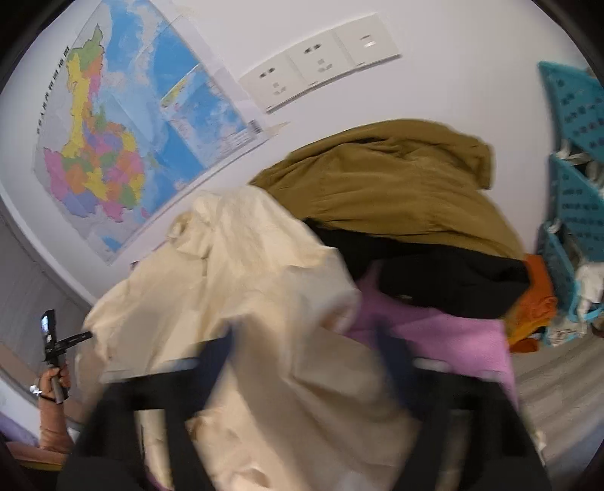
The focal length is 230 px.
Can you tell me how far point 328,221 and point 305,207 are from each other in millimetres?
40

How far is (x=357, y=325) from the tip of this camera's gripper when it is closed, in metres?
0.13

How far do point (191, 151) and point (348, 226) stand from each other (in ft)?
1.23

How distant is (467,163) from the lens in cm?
25.1

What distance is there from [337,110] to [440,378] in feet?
1.36

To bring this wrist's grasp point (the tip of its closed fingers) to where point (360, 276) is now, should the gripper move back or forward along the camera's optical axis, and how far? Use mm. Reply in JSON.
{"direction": "forward", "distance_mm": 134}

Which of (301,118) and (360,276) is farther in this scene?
(301,118)

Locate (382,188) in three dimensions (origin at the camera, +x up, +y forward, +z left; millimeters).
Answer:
(75, 217, -80)

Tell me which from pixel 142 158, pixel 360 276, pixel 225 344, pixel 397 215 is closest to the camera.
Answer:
pixel 225 344

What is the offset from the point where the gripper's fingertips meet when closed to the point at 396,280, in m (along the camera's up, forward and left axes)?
(0.019, 0.087, -0.091)

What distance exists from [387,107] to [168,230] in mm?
615

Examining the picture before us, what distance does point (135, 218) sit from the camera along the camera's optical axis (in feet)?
1.78

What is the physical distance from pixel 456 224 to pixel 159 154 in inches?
21.55

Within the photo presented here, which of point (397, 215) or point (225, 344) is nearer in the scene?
point (225, 344)

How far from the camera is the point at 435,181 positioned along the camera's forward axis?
0.20m

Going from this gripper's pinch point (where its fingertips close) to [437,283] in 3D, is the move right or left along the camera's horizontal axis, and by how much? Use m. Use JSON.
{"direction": "right", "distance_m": 0.123}

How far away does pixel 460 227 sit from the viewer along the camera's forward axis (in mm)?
185

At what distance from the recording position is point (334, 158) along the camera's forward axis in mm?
271

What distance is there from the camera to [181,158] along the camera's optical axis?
412mm

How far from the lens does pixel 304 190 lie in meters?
0.28

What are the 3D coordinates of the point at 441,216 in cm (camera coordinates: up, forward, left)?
(4.3, 19.0, -13.1)

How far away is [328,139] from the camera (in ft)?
1.10

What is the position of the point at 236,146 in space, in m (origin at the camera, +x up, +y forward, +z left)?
(0.226, 0.400, 0.131)

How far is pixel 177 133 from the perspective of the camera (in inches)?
14.45

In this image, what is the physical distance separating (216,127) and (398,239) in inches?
14.92

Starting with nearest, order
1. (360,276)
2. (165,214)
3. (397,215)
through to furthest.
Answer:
(397,215) → (360,276) → (165,214)

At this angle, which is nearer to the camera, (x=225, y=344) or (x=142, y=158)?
(x=225, y=344)
